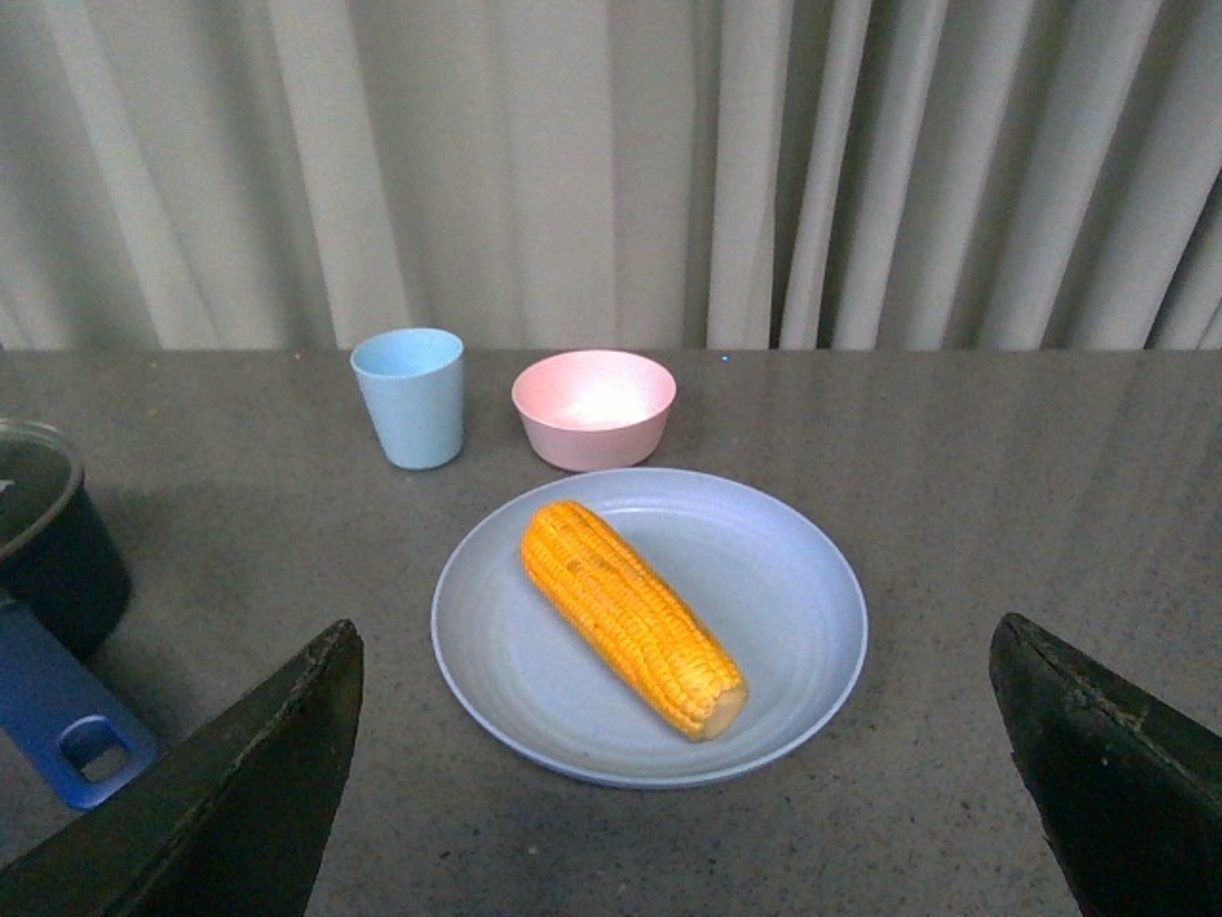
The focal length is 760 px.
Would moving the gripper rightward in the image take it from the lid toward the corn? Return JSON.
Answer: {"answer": "yes"}
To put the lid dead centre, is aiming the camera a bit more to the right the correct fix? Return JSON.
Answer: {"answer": "no"}
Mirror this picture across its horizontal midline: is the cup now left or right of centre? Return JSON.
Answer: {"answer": "left"}
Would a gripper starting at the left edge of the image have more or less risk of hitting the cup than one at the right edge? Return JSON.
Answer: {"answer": "more"}
